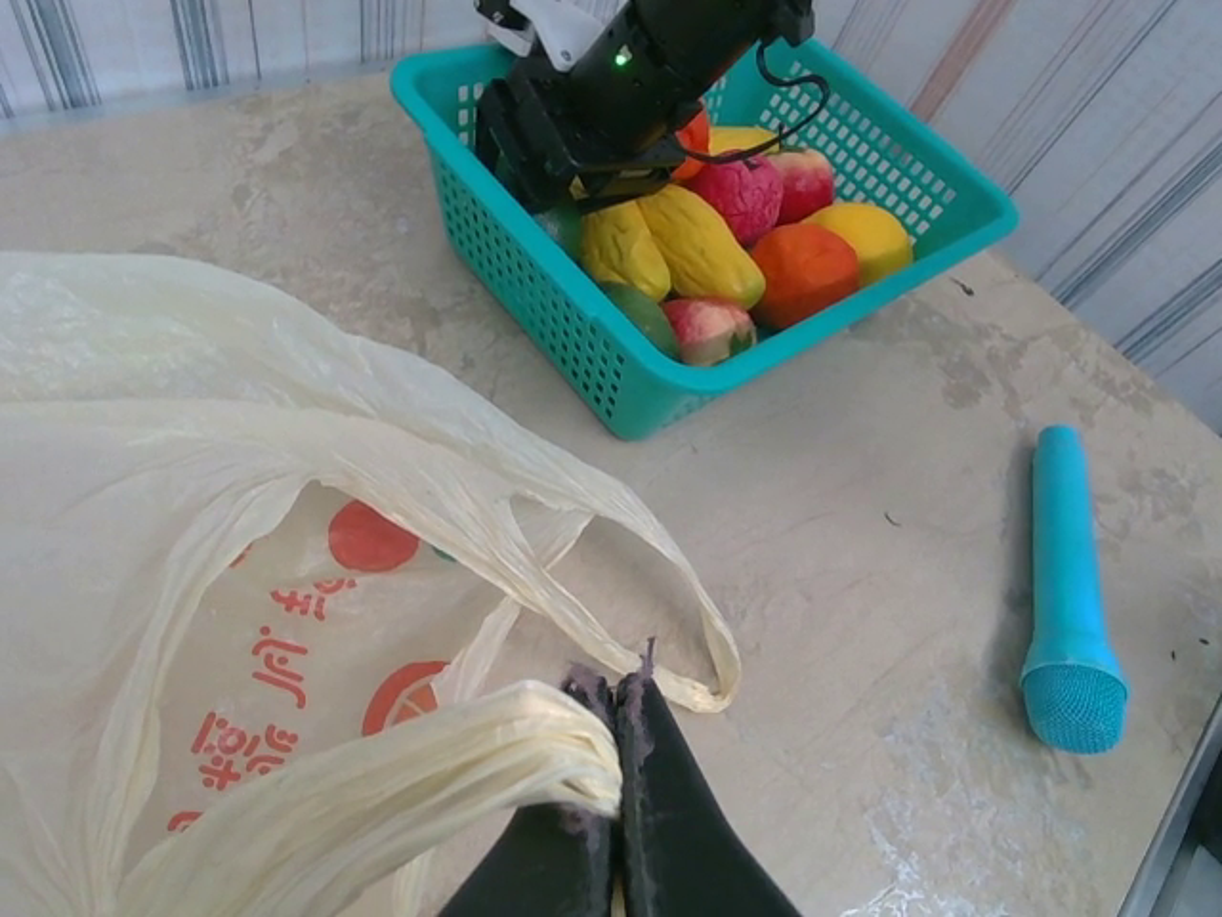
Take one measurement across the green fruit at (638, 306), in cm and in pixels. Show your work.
Actual size ≈ 5.1 cm
Edge pixels: (616, 283), (678, 348)
Size in pixels = √((678 - 616)² + (348 - 283)²) = 90 px
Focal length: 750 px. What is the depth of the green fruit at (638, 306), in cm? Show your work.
Depth = focal length · actual size / size in pixels = 750 · 5.1 / 90 = 42.5 cm
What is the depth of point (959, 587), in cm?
44.4
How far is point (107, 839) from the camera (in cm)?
25.2
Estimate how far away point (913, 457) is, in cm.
49.6
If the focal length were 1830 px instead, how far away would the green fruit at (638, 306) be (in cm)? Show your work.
Depth = focal length · actual size / size in pixels = 1830 · 5.1 / 90 = 103.7 cm
